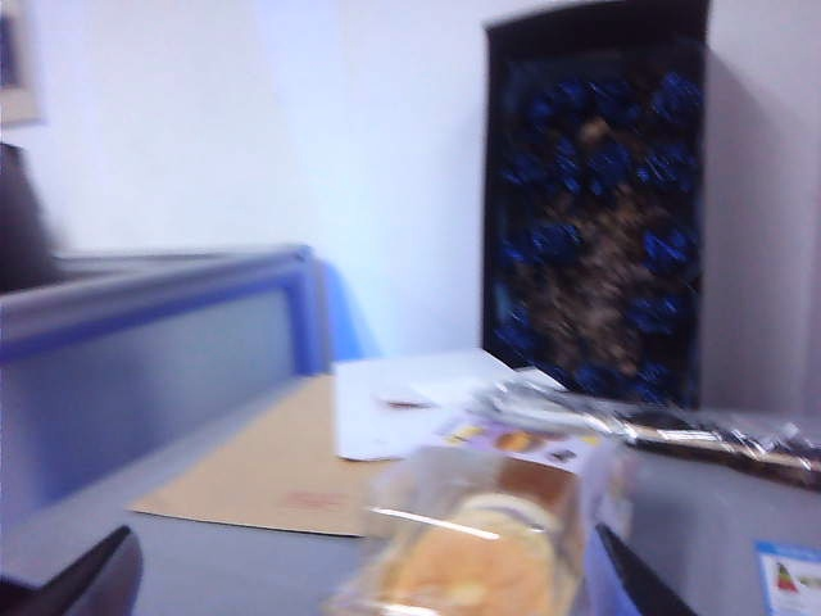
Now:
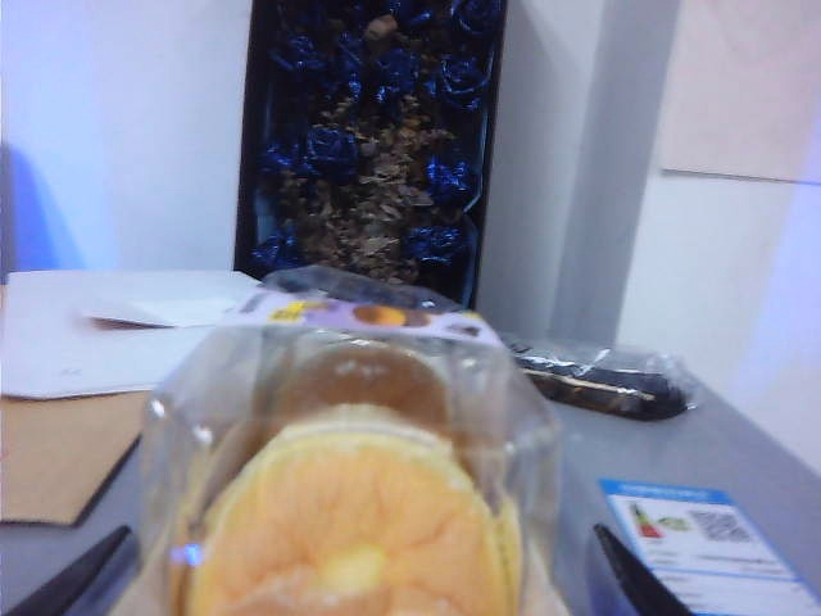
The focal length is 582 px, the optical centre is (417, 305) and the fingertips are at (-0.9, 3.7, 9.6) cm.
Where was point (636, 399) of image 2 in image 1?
[815, 475]
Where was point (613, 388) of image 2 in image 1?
[797, 463]
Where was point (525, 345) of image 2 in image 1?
[713, 423]
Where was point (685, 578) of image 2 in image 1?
out of view
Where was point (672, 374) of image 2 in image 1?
out of view
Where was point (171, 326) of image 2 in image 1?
[437, 406]
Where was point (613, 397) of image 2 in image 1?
[796, 472]
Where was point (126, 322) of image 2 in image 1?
[409, 403]
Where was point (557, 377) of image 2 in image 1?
[744, 454]
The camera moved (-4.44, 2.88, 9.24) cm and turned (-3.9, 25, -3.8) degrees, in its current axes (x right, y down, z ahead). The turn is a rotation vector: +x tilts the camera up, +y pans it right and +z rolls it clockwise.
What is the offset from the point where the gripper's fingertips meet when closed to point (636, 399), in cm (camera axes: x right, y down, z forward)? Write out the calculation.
In image 1: (815, 475)
Lens distortion: small
Without the rotation = (815, 475) rotated by (3.9, -25, 3.8) degrees = (502, 423)
Disparity in x = 502 − 636 = -134 px
Pixels from centre = 502 − 417 = 85 px
Depth = (focal length × move right − pixels from centre × move ahead) ÷ disparity = (582 × (-4.44) − 85 × 9.24) ÷ (-134) = (-2584.08 − 785.4) ÷ (-134) = -3369.48 ÷ (-134) = 25.1 cm
Right of the camera = (x − centre x) × depth ÷ focal length = (636 − 417) × 25.1 ÷ 582 = 9.4 cm
Down from the camera = (y − centre y) × depth ÷ focal length = (399 − 305) × 25.1 ÷ 582 = 4.1 cm
From the fingertips = (right, down, depth) − fingertips = (9.4, 4.1, 25.1) − (-0.9, 3.7, 9.6) = (10.3, 0.4, 15.5) cm
Would closing now pinch that exact spot? no
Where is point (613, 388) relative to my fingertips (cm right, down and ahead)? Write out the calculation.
In image 1: (797, 463)
Lens distortion: small
Without the rotation = (797, 463) rotated by (3.9, -25, 3.8) degrees = (490, 413)
Disparity in x = 490 − 613 = -123 px
Pixels from centre = 490 − 417 = 73 px
Depth = (focal length × move right − pixels from centre × move ahead) ÷ disparity = (582 × (-4.44) − 73 × 9.24) ÷ (-123) = (-2584.08 − 674.52) ÷ (-123) = -3258.6 ÷ (-123) = 26.5 cm
Right of the camera = (x − centre x) × depth ÷ focal length = (613 − 417) × 26.5 ÷ 582 = 8.9 cm
Down from the camera = (y − centre y) × depth ÷ focal length = (388 − 305) × 26.5 ÷ 582 = 3.8 cm
From the fingertips = (right, down, depth) − fingertips = (8.9, 3.8, 26.5) − (-0.9, 3.7, 9.6) = (9.8, 0.1, 16.9) cm
Would closing now pinch that exact spot? no
